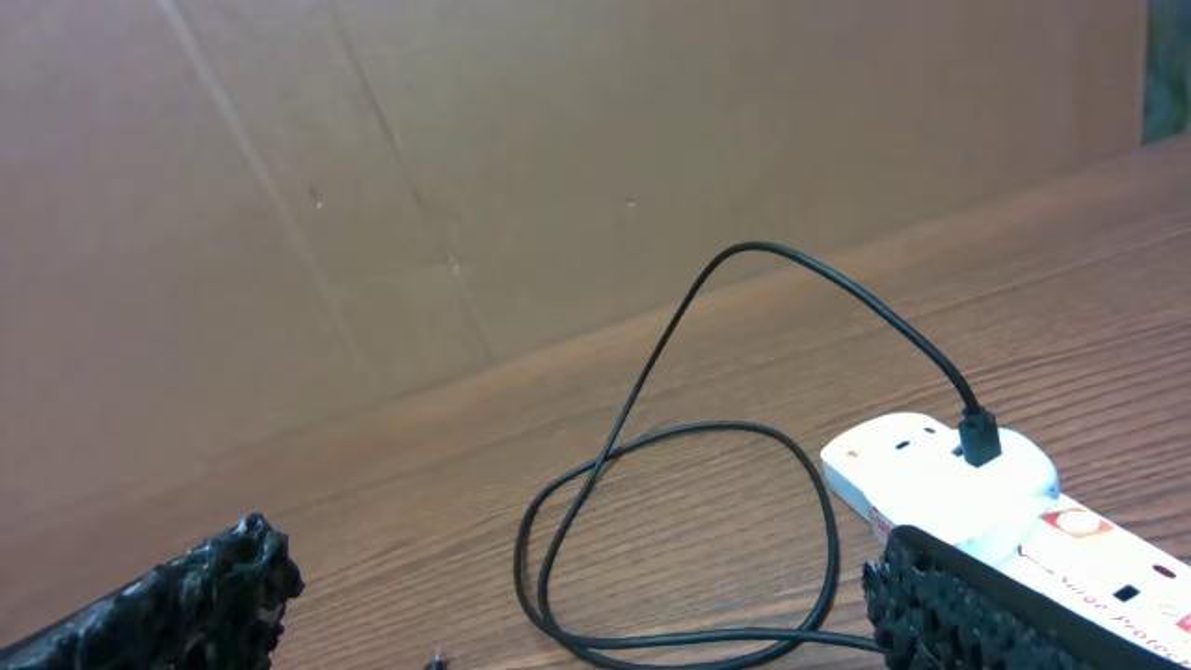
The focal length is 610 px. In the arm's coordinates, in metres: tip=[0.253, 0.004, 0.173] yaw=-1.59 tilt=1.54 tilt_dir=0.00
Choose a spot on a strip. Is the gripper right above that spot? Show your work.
Strip: pixel (877, 451)
Spot straight below the gripper: below the image
Error right in the image ≈ 0.096 m
Error up in the image ≈ 0.188 m
Image right, in the arm's axes = (cos(yaw), sin(yaw)) = (cos(-1.59), sin(-1.59)) = (-0.019, -1.000)
Image up, in the arm's axes = (-sin(yaw), cos(yaw)) = (1.000, -0.019)
Move = error right × image right + error up × image up = 0.096 × (-0.019, -1.000) + 0.188 × (1.000, -0.019) = (0.186, -0.100) m
New position = tip + move = (0.253, 0.004) + (0.186, -0.100) = (0.439, -0.096) m
Length of the move = √(0.186² + (-0.100)²) = 0.211 m
Lined up (within 0.02 m)? 0.211 ≥ 0.02, so no
